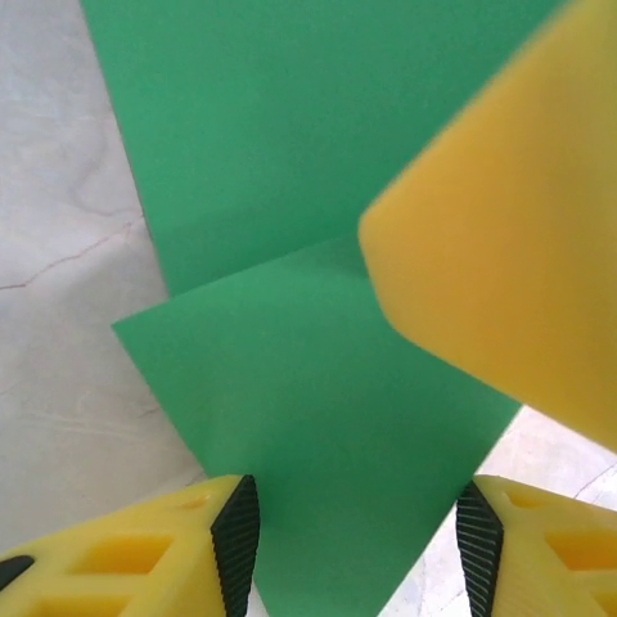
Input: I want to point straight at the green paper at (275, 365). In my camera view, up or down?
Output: Up.
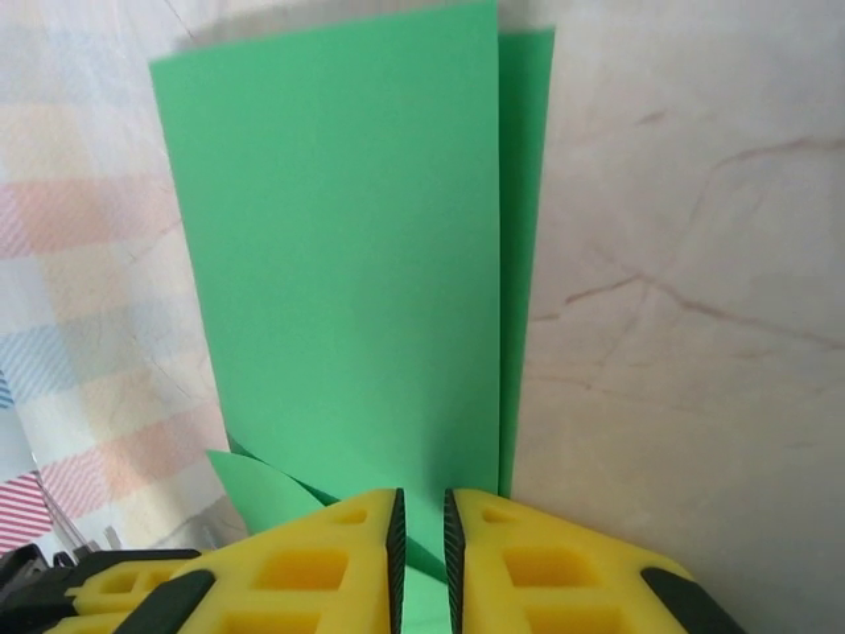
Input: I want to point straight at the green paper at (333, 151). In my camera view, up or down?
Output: Up.
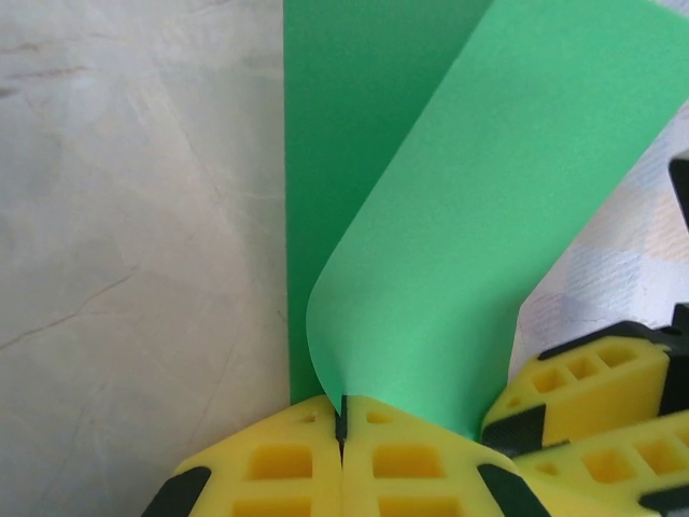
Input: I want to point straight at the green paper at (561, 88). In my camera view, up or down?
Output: Up.
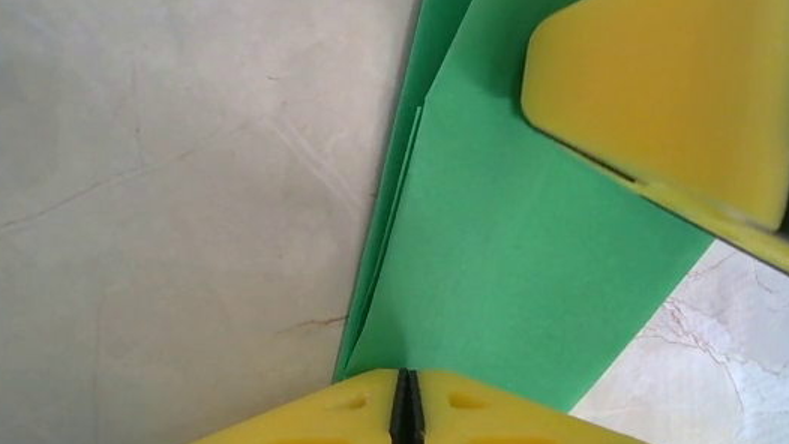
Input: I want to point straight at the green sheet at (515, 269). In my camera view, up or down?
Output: Up.
